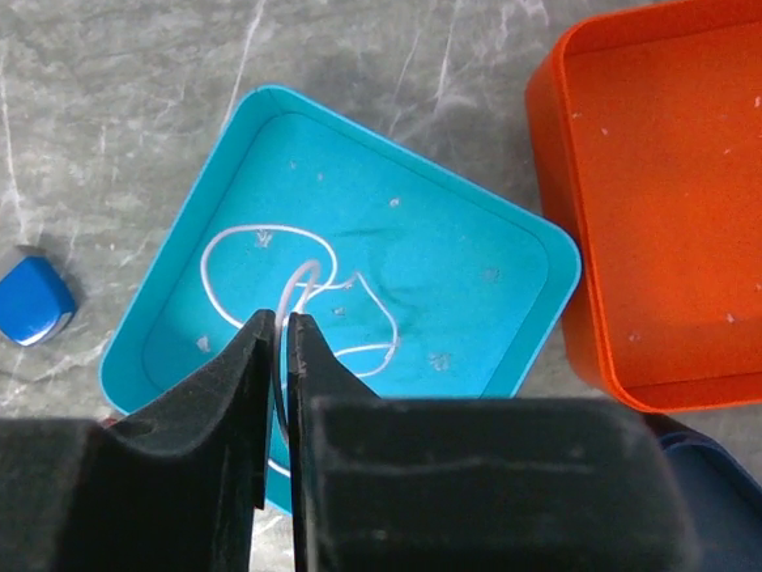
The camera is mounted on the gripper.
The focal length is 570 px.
**Left or right: where is the small blue block relative to the jaws?**
Should be left.

**Along the line the hand is pointing, how far ahead of the fingertips does the orange bin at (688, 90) lie? I need it in centimeters.**
About 18.1 centimeters along the axis.

**How far is the teal tray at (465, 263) displaced sideways from the gripper fingers? I need it in centimeters.**
Estimate: 9.6 centimeters to the right.

**can u tell if the orange bin is left or right of gripper**
Right, as far as I can tell.

**how far do the fingers have to go forward to get to the small blue block
I need it in centimeters.**
That'd be 10.9 centimeters.

